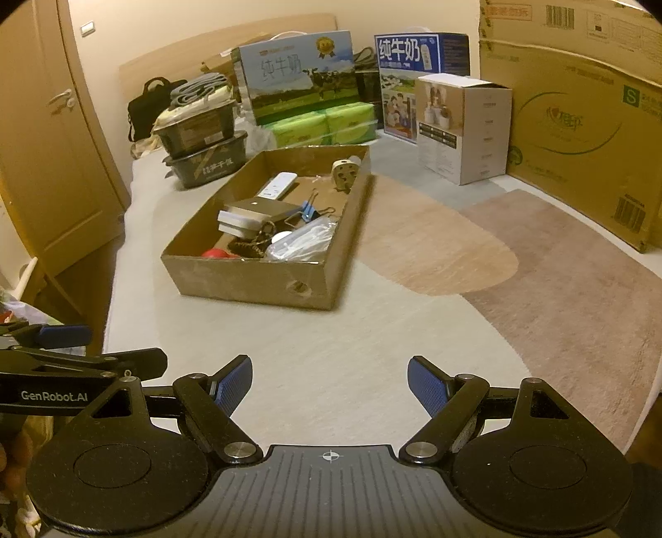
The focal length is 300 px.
Which has the larger distance to the camera, the spot at 460,321 or the spot at 239,83?
Answer: the spot at 239,83
Could you estimate how far the spot at 379,385 is from the camera? (in millimeters) Roughly is fine.
Answer: 260 millimeters
Find the real distance, not the image one, between the spot at 379,385 and the spot at 479,405. (in millimeters) Roughly is fine.
Answer: 194 millimeters
Give the depth of the spot at 174,82 relative to the camera. (in millimeters) Roughly is fine.
Answer: 1195 millimeters
From the camera's point of view, which is nearer: the spot at 492,242 or the spot at 479,405?
Answer: the spot at 479,405
